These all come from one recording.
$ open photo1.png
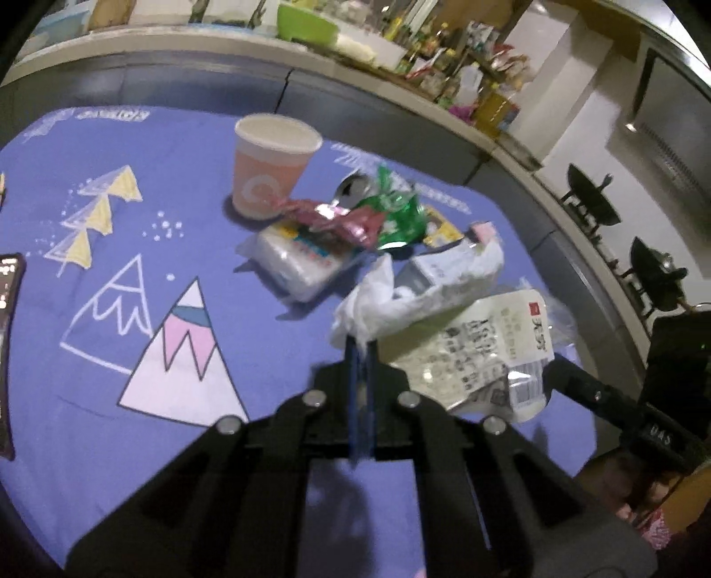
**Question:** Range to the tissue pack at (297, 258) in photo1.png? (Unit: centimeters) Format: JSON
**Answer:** {"estimate_cm": 19.0}

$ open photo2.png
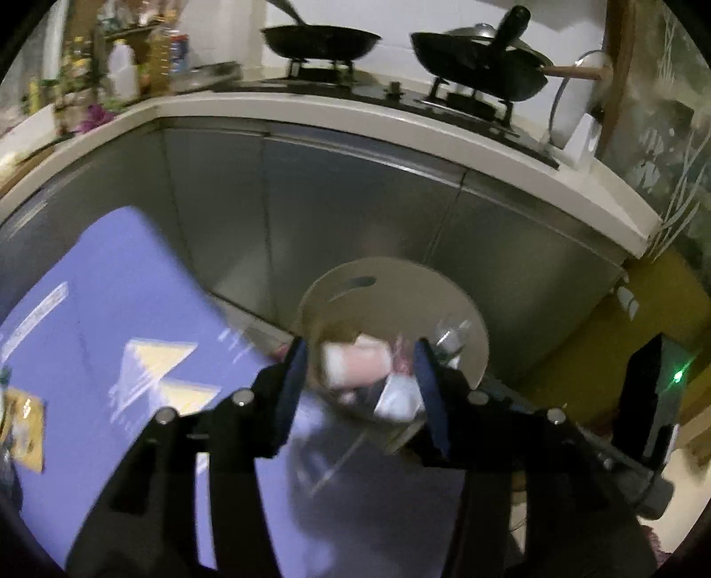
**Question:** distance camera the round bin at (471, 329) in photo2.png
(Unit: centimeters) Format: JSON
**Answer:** {"estimate_cm": 31.3}

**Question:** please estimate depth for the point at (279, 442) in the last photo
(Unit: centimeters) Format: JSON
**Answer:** {"estimate_cm": 7.4}

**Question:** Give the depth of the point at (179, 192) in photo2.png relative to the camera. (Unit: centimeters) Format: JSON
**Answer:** {"estimate_cm": 63.8}

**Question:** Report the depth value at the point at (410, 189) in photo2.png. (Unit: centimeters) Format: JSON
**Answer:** {"estimate_cm": 42.6}

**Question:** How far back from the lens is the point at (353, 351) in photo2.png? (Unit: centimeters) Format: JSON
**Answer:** {"estimate_cm": 33.2}

